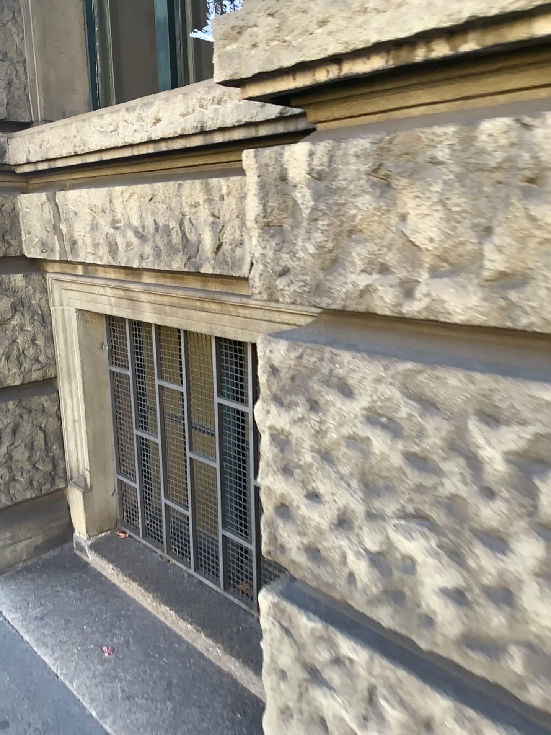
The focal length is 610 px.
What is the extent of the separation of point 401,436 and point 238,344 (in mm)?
1190

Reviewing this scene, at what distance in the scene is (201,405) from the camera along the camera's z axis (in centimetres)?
216

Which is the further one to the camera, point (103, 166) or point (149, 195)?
point (103, 166)

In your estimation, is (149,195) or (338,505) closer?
(338,505)

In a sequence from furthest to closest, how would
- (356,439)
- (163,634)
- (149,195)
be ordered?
(163,634)
(149,195)
(356,439)

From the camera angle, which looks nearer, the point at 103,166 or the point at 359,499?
the point at 359,499

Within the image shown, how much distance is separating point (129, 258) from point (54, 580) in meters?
1.39

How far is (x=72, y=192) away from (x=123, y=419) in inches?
37.0

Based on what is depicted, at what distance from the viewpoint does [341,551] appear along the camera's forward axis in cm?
102

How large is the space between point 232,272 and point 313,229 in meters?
0.69

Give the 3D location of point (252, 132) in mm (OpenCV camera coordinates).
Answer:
(-52, -539, 1447)

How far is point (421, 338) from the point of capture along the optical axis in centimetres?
90

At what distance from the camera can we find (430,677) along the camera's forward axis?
0.95 m

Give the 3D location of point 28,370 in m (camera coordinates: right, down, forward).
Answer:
(-1.02, 0.05, 2.54)

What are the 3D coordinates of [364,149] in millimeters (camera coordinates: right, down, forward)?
(126, -294, 854)

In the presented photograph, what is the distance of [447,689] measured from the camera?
934 mm

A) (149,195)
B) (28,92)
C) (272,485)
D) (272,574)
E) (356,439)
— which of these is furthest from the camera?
(28,92)

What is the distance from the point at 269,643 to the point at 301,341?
644 millimetres

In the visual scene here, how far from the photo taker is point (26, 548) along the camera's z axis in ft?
8.64

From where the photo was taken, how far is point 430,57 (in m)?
0.73

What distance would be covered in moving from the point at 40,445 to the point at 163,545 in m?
0.69

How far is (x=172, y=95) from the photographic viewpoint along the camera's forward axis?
1747 millimetres

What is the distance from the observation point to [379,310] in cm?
87
